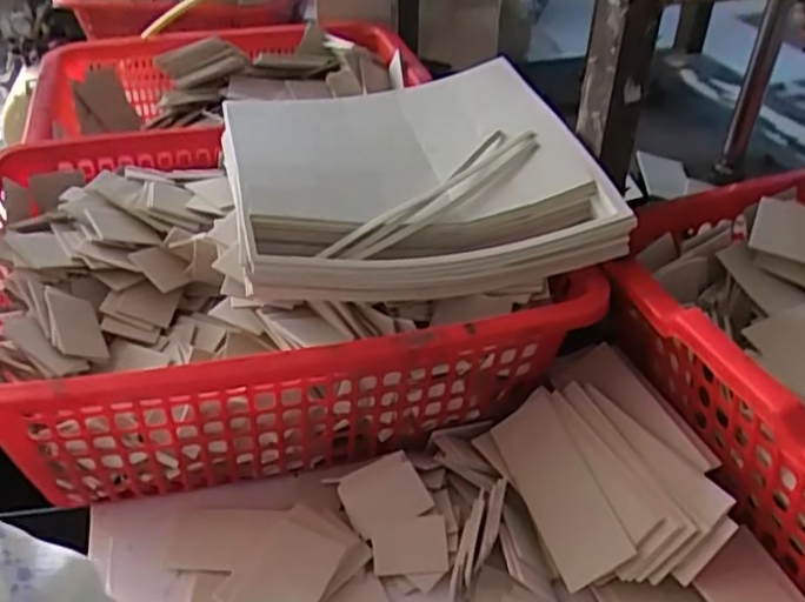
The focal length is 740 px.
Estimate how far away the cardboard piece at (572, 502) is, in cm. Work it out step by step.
Opposite edges: (514, 412), (605, 574)
Real span ≈ 13.9 cm
Apparent span = √((605 − 514)² + (574 − 412)²) = 186 px
Depth = focal length × real span ÷ apparent span = 740 × 13.9 ÷ 186 = 55.3 cm
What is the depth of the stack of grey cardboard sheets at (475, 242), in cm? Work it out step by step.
Opposite edges: (241, 265), (625, 201)
Real span ≈ 32.8 cm
Apparent span = √((625 − 241)² + (265 − 201)²) = 389 px
Depth = focal length × real span ÷ apparent span = 740 × 32.8 ÷ 389 = 62.4 cm
